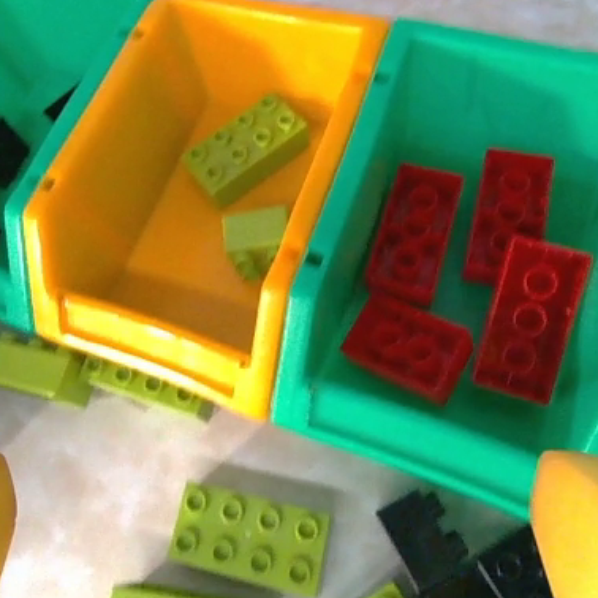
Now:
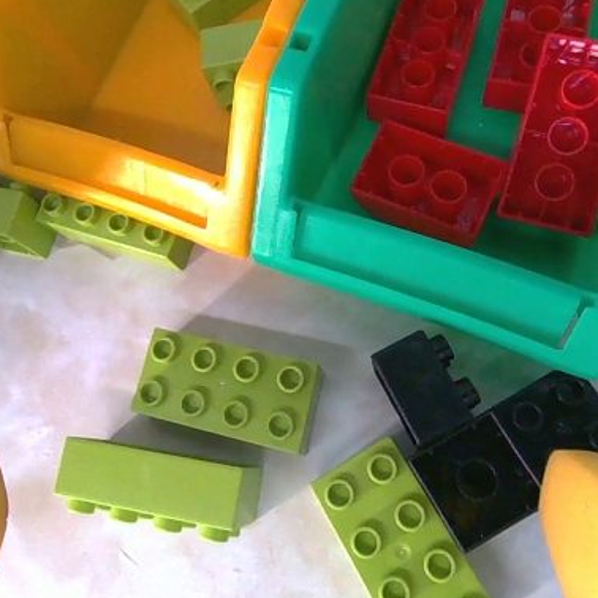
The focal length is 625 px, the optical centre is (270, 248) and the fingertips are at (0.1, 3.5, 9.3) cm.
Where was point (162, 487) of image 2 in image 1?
out of view
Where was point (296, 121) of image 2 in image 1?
[311, 321]
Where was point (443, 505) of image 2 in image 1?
out of view
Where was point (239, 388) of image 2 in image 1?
[263, 537]
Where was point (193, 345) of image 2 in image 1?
[221, 497]
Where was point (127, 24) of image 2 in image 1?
[154, 197]
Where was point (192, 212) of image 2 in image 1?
[220, 382]
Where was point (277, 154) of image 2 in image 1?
[295, 347]
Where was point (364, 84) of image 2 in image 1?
[363, 262]
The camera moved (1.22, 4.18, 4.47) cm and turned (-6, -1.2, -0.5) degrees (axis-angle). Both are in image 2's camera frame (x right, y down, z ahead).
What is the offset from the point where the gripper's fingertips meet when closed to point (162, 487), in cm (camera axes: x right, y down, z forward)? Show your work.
In image 1: out of view, so can't triangulate
Depth ≈ 20.1 cm
Right of the camera = (x − centre x) × depth / focal length = (162 − 270) × 20.1 / 625 = -3.5 cm
Down from the camera = (y − centre y) × depth / focal length = (487 − 248) × 20.1 / 625 = 7.7 cm
Offset = (right, down, depth) − fingertips = (-3.5, 7.7, 20.1) − (0.1, 3.5, 9.3) = (-3.6, 4.2, 10.8) cm
Is that point where the fingertips would close? no
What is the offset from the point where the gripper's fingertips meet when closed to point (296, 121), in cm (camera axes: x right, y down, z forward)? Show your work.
In image 1: (311, 321)
Lens distortion: small
With the camera's turn undone = (311, 321) rotated by (6, 1.2, 0.5) degrees = (324, 256)
Shift in y = 256 − 121 = 135 px
Pixels from centre = 256 − 248 = 8 px
Depth = (focal length × move down − pixels from centre × move ahead) / shift = (625 × 4.18 − 8 × 4.47) / 135 = (2612.5 − 35.76) / 135 = 2576.74 / 135 = 19.1 cm
Right of the camera = (x − centre x) × depth / focal length = (296 − 270) × 19.1 / 625 = 0.8 cm
Down from the camera = (y − centre y) × depth / focal length = (121 − 248) × 19.1 / 625 = -3.9 cm
Offset = (right, down, depth) − fingertips = (0.8, -3.9, 19.1) − (0.1, 3.5, 9.3) = (0.7, -7.4, 9.8) cm
Is that point where the fingertips would close? no
